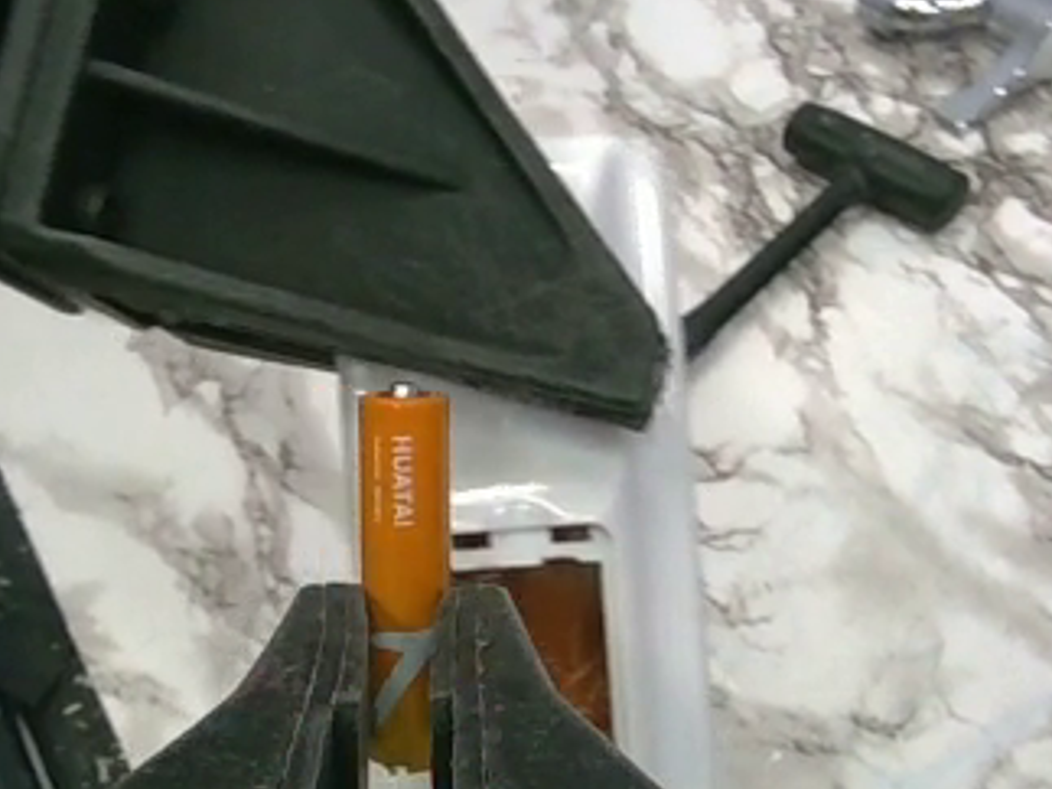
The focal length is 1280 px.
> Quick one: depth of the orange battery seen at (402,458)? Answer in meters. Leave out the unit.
0.139
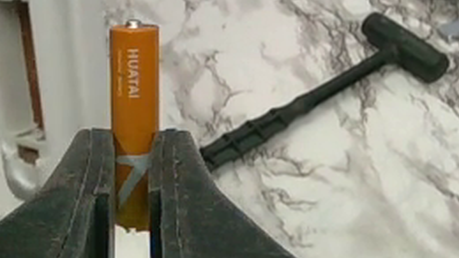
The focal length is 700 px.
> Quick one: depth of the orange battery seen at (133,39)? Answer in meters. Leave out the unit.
0.139
